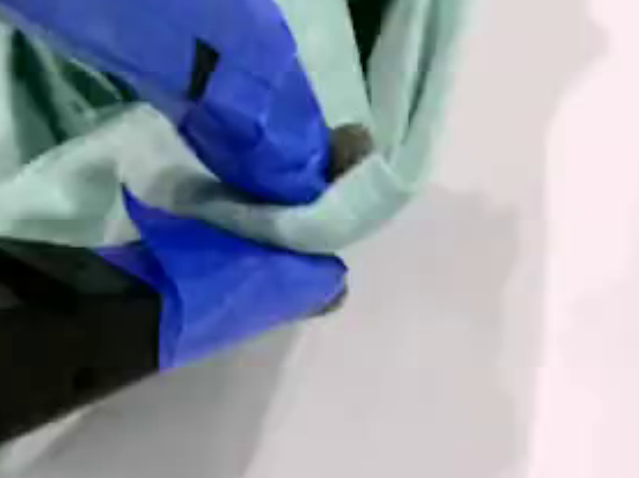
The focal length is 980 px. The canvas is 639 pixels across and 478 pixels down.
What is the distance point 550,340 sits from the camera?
0.191 metres

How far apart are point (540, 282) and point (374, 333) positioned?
3.7 cm

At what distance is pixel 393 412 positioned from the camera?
200 millimetres

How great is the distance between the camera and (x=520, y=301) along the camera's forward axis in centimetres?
19.6

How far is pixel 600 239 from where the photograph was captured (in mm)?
192

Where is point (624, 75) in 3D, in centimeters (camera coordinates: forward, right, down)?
(20.1, 6.3, -3.7)

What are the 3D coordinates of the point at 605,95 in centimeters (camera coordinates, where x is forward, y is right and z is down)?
(20.1, 5.9, -3.3)

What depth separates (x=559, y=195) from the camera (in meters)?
0.199

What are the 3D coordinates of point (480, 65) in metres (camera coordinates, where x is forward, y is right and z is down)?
(0.217, 0.036, -0.042)

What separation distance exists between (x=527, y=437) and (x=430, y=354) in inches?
1.08

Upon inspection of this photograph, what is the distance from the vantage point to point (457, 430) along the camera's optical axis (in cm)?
19.3

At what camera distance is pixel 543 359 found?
19.0 cm

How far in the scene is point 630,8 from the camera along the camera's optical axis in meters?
0.205

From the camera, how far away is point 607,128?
0.652 ft

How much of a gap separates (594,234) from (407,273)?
0.132ft
